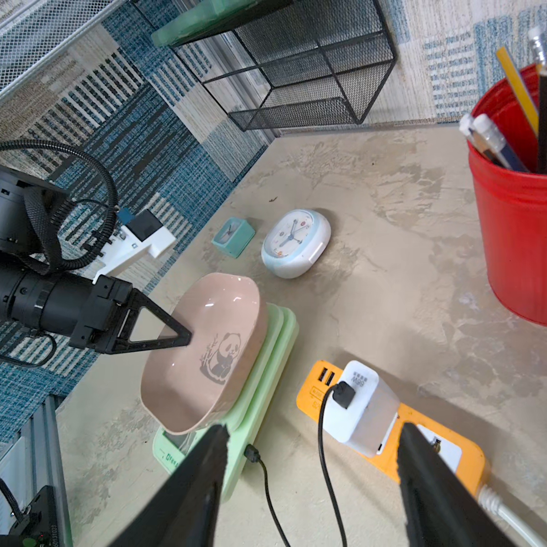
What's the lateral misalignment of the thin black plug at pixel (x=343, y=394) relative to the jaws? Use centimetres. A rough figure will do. Just about 2 centimetres to the right.
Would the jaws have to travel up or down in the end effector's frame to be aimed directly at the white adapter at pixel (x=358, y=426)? In the end effector's frame, the vertical direction toward the white adapter at pixel (x=358, y=426) is down.
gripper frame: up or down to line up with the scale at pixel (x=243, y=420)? In the gripper's own frame, the vertical direction toward the scale at pixel (x=243, y=420) is down.
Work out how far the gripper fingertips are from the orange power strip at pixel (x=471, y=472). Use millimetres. Looks like 169 millimetres.
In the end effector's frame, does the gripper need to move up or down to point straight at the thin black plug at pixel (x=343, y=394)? In the end effector's frame, pointing straight at the thin black plug at pixel (x=343, y=394) requires the gripper to move down.
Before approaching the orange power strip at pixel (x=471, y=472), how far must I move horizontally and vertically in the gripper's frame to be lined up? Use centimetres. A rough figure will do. Move 10 centimetres to the right and 12 centimetres down.
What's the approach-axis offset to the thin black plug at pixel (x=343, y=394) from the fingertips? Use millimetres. Roughly 91 millimetres ahead of the tips.
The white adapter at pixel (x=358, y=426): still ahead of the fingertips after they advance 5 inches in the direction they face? No
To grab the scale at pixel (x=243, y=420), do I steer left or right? Left, that's it.
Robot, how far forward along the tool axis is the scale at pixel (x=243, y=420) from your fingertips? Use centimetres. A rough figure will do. Approx. 14 centimetres.
